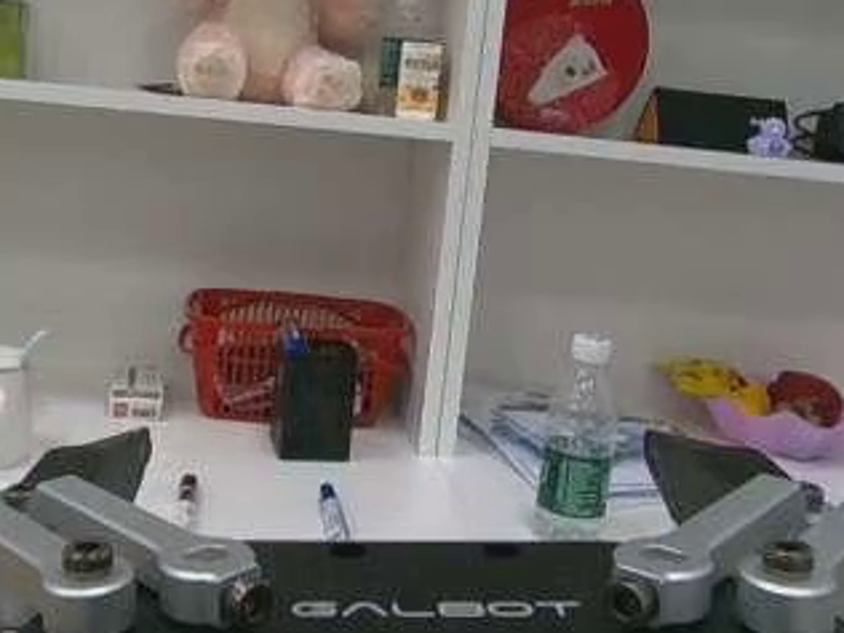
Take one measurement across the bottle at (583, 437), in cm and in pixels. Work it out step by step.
Actual size ≈ 5.5 cm
Opposite edges: (549, 433), (612, 442)
Size in pixels = √((612 - 549)² + (442 - 433)²) = 64 px
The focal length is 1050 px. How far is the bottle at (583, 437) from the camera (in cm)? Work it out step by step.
Distance from the camera = focal length · actual size / size in pixels = 1050 · 5.5 / 64 = 90.2 cm
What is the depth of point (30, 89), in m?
0.929
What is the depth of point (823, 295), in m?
1.369
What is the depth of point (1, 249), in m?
1.256
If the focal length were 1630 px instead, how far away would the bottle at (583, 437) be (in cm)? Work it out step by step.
Distance from the camera = focal length · actual size / size in pixels = 1630 · 5.5 / 64 = 140.1 cm
